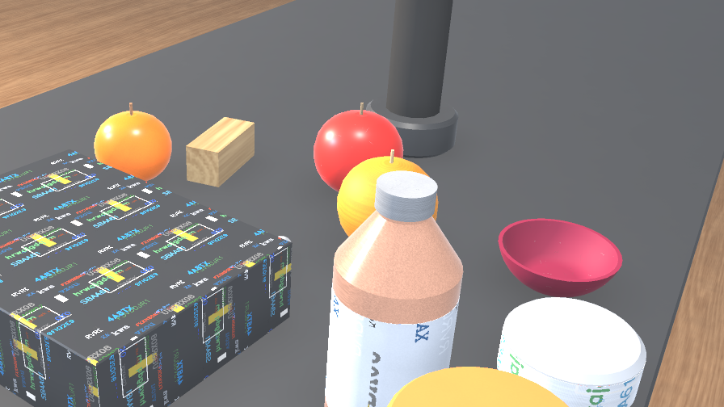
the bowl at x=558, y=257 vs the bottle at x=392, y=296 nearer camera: bottle
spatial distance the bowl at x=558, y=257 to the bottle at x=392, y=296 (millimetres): 274
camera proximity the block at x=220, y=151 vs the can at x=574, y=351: can
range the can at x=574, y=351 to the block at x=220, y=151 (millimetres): 351
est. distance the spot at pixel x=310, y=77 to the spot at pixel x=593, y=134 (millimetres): 328
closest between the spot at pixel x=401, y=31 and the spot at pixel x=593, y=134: spot at pixel x=401, y=31
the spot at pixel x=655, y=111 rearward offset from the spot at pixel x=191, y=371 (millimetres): 480
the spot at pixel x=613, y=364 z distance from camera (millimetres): 477
